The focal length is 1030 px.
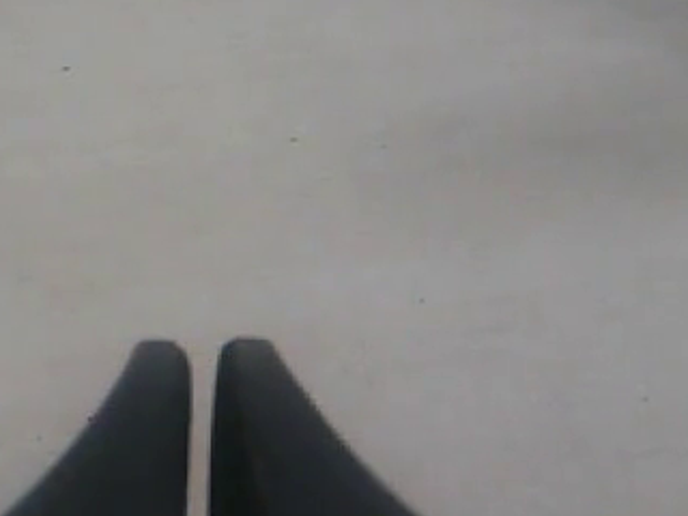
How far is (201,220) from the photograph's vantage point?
0.417m

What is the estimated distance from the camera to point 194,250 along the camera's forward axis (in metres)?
0.403

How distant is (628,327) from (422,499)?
0.106 m

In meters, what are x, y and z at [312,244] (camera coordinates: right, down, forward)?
(-0.012, -0.005, 0.409)

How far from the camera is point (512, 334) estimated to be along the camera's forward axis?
37.4 cm

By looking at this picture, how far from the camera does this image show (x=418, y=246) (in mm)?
409

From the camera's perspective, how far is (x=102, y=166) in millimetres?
444

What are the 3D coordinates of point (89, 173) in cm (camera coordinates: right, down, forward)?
(-11.0, -3.7, 44.0)

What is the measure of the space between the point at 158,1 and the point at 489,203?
24.1 cm

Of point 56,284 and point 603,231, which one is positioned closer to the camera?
point 56,284

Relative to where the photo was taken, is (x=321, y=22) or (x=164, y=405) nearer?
(x=164, y=405)

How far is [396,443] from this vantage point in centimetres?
33.6

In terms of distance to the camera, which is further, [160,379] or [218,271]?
[218,271]

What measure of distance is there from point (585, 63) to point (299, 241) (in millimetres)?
191

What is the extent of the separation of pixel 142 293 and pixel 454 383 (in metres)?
0.118

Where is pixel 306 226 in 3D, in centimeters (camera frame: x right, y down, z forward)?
(-1.5, -1.2, 41.5)

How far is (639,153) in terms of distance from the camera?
45.9 centimetres

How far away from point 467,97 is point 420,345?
0.533 ft

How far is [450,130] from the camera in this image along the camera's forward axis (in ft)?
1.540

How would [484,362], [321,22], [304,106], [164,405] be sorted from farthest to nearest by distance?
[321,22], [304,106], [484,362], [164,405]

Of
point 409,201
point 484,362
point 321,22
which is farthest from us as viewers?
point 321,22

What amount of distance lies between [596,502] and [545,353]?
0.059 m

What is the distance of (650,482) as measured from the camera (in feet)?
1.087
